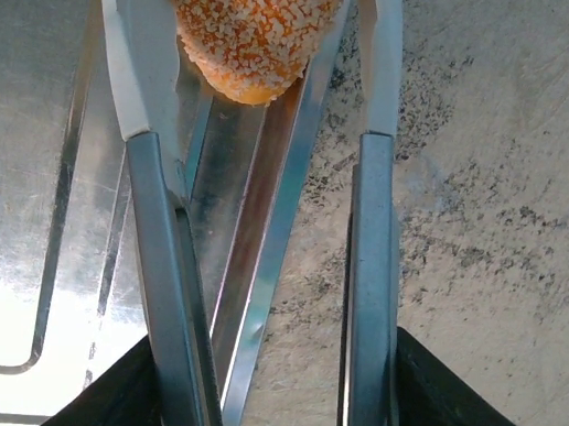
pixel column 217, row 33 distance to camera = 12.4 centimetres
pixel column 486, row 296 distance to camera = 21.9 centimetres
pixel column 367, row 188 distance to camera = 8.8 centimetres
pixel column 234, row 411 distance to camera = 19.0 centimetres
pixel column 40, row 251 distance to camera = 16.0 centimetres
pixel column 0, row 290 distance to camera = 16.0 centimetres
